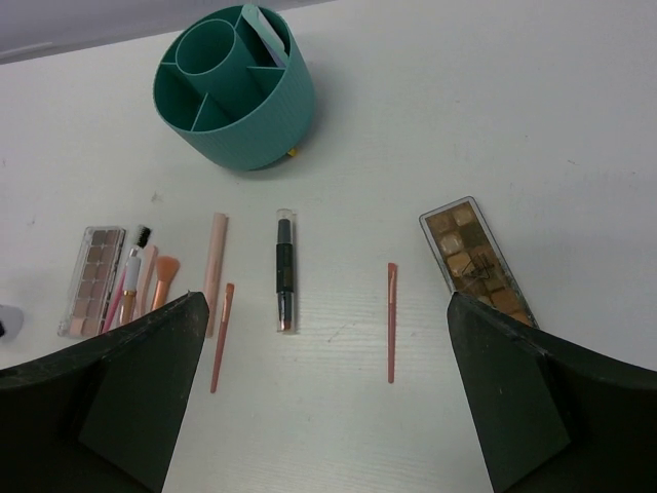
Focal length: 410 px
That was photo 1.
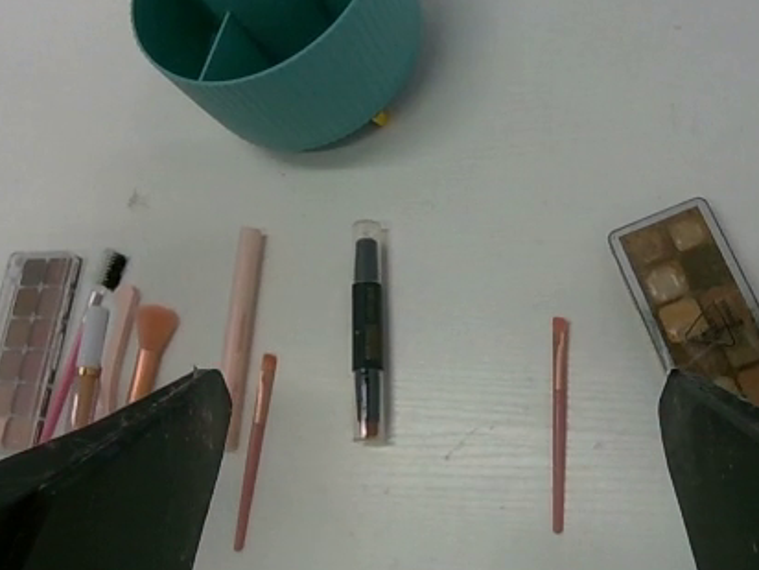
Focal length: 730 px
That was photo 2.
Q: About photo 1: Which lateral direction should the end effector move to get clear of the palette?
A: left
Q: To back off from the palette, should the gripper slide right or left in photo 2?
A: left
